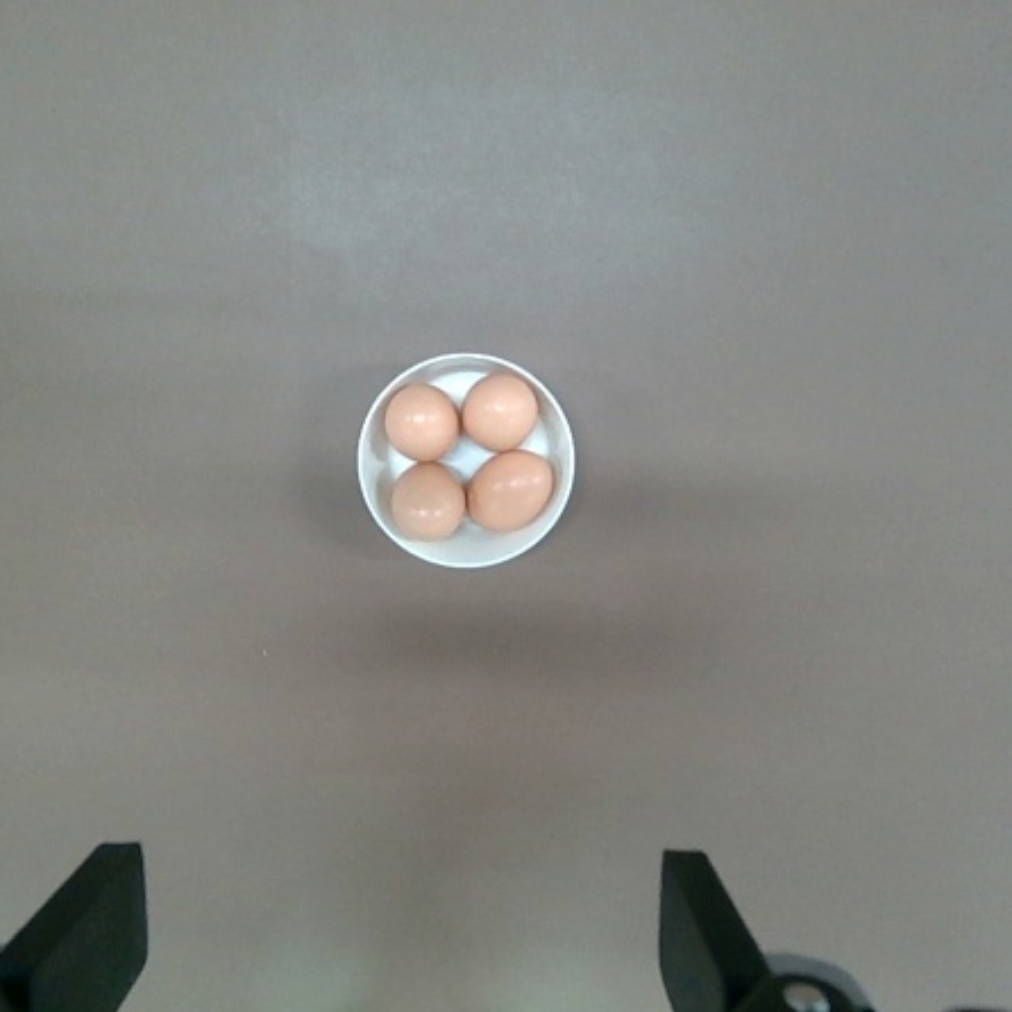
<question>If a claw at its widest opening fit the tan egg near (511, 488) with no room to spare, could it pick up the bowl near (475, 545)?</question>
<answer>no</answer>
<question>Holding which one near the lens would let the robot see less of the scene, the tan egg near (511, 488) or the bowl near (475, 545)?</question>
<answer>the bowl</answer>
